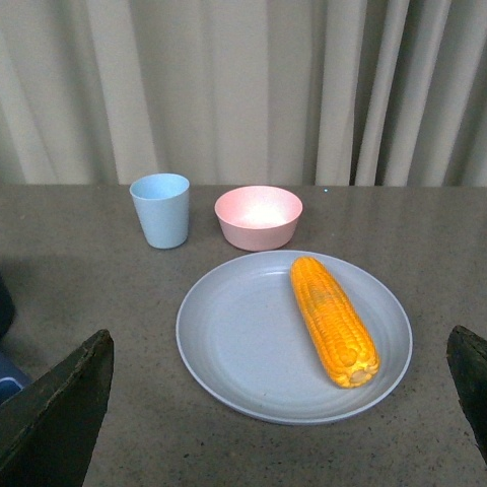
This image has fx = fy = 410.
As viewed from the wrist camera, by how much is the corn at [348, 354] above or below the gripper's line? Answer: 17.4 cm down
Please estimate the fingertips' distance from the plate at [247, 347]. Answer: 30.6 cm
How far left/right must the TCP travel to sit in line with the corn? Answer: 7.7 cm right
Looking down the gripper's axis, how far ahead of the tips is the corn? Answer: 17.0 cm
